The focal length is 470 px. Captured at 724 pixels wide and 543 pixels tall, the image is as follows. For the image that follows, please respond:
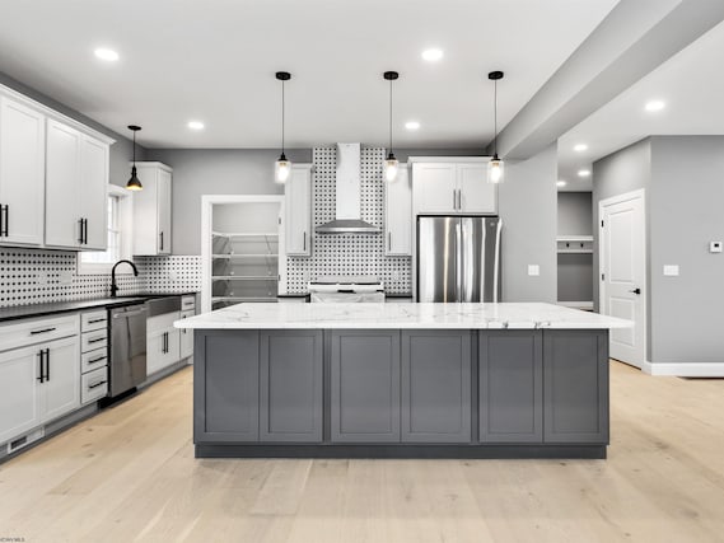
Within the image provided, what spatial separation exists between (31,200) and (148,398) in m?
1.89

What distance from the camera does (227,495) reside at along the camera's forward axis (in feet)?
7.82

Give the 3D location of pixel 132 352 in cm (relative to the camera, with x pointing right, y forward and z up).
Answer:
(-203, 422, -72)

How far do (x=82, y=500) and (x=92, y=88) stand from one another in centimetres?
315

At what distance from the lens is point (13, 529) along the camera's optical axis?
6.86 feet

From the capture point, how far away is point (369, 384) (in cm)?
280

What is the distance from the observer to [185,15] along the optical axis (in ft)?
9.06

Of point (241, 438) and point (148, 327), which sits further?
point (148, 327)

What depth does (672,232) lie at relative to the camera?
5041 mm

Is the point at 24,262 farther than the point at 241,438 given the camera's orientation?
Yes

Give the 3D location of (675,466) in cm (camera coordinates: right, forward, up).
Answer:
(183, 268, -114)

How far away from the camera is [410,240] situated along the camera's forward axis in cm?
531

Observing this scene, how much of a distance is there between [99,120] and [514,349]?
448 centimetres

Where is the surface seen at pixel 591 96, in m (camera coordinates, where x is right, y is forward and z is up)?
(1.58, 3.17, 1.21)

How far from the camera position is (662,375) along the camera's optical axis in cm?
501

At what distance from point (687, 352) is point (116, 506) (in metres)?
5.49

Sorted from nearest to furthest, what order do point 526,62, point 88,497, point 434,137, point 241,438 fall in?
1. point 88,497
2. point 241,438
3. point 526,62
4. point 434,137

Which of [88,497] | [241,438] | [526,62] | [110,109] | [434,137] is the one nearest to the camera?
[88,497]

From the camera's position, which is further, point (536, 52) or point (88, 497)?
point (536, 52)

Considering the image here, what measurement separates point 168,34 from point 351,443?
2.78 m

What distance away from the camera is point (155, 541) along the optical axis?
6.51 feet

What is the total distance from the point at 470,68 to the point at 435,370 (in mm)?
2226

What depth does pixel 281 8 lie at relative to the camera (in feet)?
8.77
